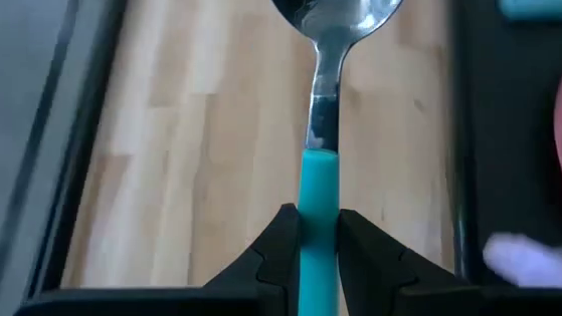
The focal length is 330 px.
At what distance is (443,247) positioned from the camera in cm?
25.8

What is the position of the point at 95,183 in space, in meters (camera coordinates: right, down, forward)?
(-0.197, 0.027, 0.346)

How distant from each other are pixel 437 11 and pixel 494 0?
0.167ft

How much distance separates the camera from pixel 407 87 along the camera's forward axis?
0.304 metres

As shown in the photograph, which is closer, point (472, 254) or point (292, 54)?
point (472, 254)

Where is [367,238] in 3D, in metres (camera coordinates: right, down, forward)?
(0.022, 0.020, 0.080)

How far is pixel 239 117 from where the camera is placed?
33.2 cm

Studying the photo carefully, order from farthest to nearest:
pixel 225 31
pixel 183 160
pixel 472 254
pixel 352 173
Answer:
1. pixel 225 31
2. pixel 183 160
3. pixel 352 173
4. pixel 472 254

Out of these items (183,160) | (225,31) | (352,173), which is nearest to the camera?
(352,173)

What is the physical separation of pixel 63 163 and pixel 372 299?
369 mm

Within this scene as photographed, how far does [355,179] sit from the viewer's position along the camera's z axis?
11.38 inches

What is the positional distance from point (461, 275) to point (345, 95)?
0.599ft

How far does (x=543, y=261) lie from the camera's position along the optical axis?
171 mm

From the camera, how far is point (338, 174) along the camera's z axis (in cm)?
9.7

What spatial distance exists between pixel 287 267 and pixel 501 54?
0.323 m

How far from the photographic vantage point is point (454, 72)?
0.953ft

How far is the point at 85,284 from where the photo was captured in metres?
0.314

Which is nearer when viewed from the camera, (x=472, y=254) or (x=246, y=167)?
(x=472, y=254)

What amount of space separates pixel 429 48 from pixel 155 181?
301 millimetres

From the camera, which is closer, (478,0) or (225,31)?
(478,0)

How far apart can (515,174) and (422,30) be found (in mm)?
160

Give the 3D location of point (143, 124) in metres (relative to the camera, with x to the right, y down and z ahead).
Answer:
(-0.149, -0.036, 0.355)

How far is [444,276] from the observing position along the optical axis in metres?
0.061
